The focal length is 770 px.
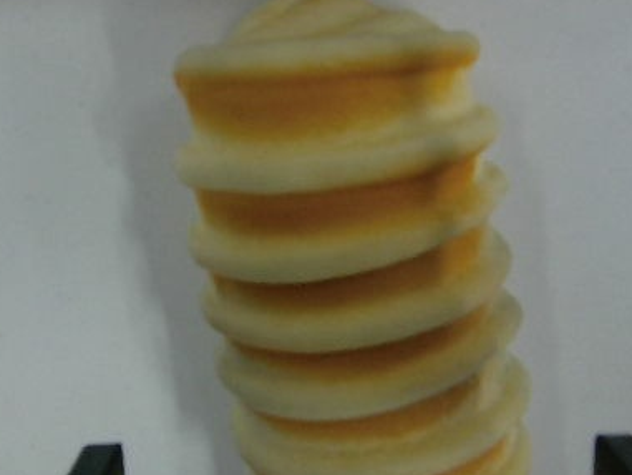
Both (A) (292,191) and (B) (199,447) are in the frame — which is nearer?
(A) (292,191)

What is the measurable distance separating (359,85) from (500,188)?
38 mm

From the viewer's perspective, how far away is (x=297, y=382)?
0.505 feet

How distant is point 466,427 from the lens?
16.1cm

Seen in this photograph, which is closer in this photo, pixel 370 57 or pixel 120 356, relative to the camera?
pixel 370 57

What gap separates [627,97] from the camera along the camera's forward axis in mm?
177

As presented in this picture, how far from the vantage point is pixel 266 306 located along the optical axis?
5.87 inches

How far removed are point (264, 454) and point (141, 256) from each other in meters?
0.054

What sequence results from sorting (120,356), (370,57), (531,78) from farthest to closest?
(120,356)
(531,78)
(370,57)

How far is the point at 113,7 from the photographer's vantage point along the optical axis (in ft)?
0.517

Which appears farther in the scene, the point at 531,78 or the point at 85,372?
the point at 85,372

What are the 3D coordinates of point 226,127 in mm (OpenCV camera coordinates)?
(-16, -20, 141)

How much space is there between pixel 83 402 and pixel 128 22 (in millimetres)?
98

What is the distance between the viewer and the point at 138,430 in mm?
205

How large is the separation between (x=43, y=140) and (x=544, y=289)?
0.126m

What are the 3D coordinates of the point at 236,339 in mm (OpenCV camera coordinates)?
(-16, 20, 157)

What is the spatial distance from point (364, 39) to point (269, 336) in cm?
5.9

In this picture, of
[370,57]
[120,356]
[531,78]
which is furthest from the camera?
[120,356]

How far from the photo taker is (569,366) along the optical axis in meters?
0.208

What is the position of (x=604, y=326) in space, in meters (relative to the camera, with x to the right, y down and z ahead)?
(0.074, 0.023, 0.203)

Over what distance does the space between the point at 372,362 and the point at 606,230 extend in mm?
77

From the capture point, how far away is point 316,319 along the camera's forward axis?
0.481ft

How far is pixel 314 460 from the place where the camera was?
0.162 metres
